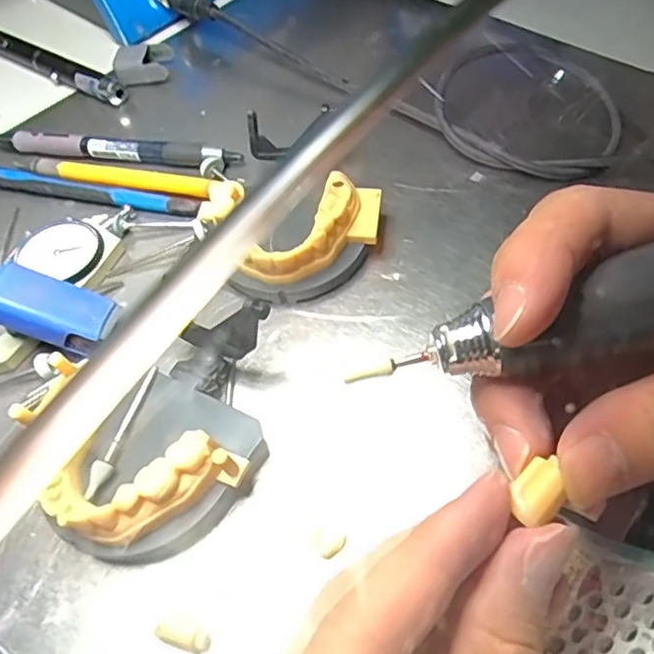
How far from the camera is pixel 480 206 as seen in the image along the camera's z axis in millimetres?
266

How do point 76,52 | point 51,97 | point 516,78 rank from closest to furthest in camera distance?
point 516,78, point 51,97, point 76,52

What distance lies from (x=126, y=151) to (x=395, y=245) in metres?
0.153

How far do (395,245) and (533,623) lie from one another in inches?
6.69

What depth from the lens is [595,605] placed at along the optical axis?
163 mm

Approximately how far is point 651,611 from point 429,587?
0.071 meters

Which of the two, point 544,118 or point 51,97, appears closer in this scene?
point 544,118

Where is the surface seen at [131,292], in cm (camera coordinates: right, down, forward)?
(-8.4, -1.6, 27.5)

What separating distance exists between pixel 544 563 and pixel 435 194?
0.620ft

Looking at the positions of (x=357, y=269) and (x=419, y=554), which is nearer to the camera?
(x=419, y=554)

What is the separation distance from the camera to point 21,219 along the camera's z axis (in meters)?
0.318

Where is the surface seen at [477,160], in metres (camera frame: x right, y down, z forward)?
(0.072, -0.079, 0.277)

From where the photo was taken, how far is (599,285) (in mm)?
133

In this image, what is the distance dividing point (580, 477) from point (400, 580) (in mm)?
43

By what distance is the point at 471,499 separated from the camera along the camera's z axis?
12.8cm

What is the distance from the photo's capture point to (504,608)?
123mm

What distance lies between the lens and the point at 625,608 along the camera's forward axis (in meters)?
0.154

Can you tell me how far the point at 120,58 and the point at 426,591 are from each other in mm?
345

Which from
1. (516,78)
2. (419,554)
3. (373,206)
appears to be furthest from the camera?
(516,78)

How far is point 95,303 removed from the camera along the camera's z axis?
25.0 centimetres

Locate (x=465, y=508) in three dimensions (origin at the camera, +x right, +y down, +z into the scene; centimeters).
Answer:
(2.9, 3.8, 12.7)

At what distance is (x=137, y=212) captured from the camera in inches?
11.84

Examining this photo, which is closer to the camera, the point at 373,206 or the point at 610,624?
the point at 610,624
